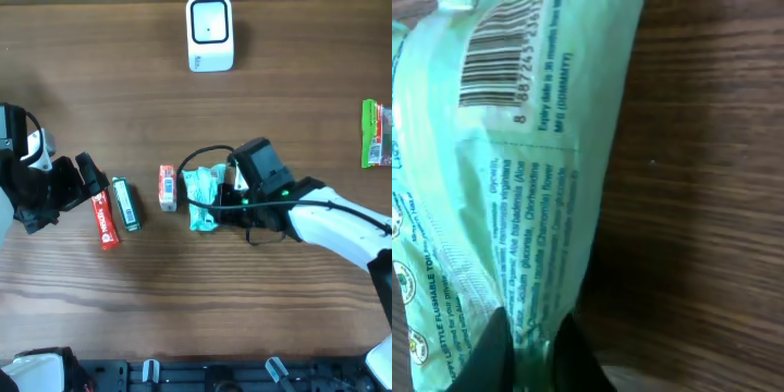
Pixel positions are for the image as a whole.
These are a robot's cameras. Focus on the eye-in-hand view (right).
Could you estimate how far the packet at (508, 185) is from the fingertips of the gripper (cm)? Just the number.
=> 4.5
